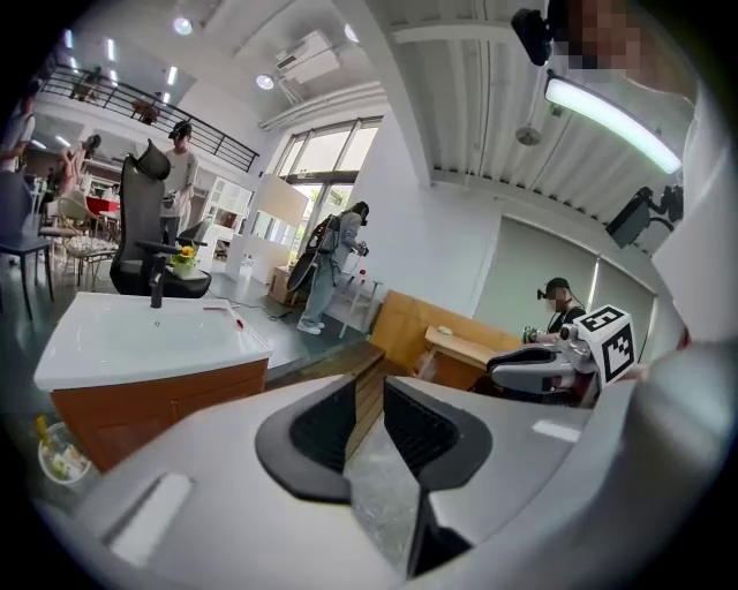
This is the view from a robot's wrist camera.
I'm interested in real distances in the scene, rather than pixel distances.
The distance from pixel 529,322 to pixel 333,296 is 2.9 m.
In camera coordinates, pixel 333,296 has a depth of 2.7 m.
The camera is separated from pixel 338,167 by 3.4 m.
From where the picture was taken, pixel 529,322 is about 1.8 m away.
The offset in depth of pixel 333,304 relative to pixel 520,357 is 2.5 m.
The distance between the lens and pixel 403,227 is 2.4 m.
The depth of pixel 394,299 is 2.4 m.
